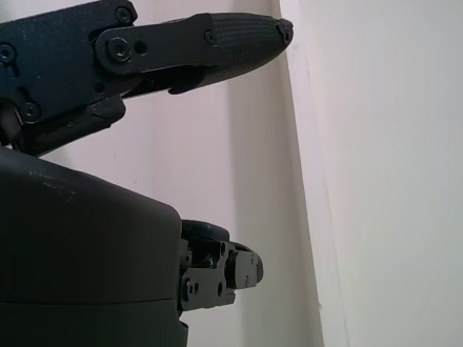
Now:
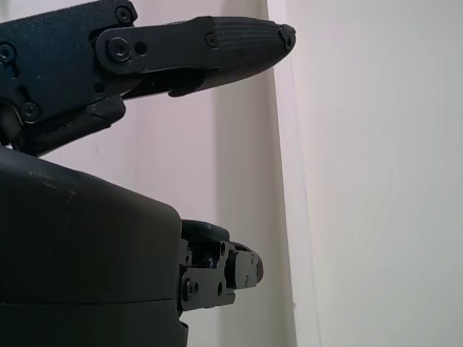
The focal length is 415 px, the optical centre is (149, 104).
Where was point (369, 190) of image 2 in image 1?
[391, 185]
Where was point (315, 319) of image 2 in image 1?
[342, 319]
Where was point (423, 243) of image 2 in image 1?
[450, 237]
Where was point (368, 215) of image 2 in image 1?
[391, 210]
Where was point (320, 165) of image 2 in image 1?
[339, 161]
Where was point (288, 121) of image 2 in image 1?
[306, 118]
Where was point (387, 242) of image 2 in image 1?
[412, 237]
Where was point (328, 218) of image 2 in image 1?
[350, 214]
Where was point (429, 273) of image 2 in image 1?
[458, 269]
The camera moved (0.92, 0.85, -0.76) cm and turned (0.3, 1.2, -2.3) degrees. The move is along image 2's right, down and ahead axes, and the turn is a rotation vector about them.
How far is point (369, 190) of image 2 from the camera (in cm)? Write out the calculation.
Same point in image 1: (391, 185)
Lens distortion: small
Without the rotation = (391, 185) rotated by (-0.3, -1.2, 2.3) degrees = (376, 196)
Parallax in x = 376 - 369 = 7 px, too small to triangulate
Estimated depth ≈ 75.6 cm
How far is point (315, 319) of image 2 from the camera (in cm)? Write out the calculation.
Same point in image 1: (342, 319)
Lens distortion: small
Without the rotation = (342, 319) rotated by (-0.3, -1.2, 2.3) degrees = (323, 327)
Parallax in x = 323 - 315 = 8 px, too small to triangulate
Estimated depth ≈ 57.6 cm
